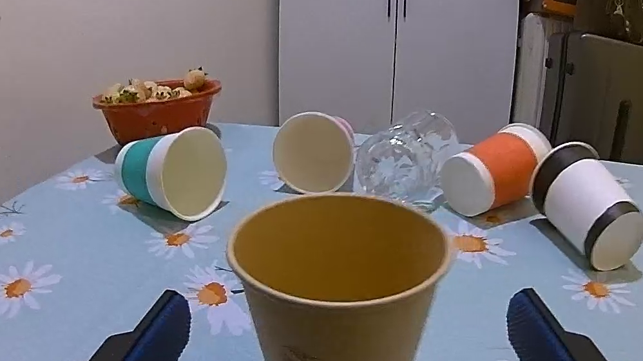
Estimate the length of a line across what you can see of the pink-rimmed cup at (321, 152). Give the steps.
Physical size ≈ 7.7 cm
Endpoints: (272, 152), (355, 152)
Apparent size = 355 - 272 = 83 px
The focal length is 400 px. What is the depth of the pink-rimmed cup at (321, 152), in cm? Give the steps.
Depth = focal length × physical size / apparent size = 400 × 7.7 / 83 = 37.1 cm
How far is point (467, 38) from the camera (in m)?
1.488
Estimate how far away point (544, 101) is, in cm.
126.1
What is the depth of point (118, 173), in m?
0.321
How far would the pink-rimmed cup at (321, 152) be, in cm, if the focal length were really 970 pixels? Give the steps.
Depth = focal length × physical size / apparent size = 970 × 7.7 / 83 = 90.0 cm
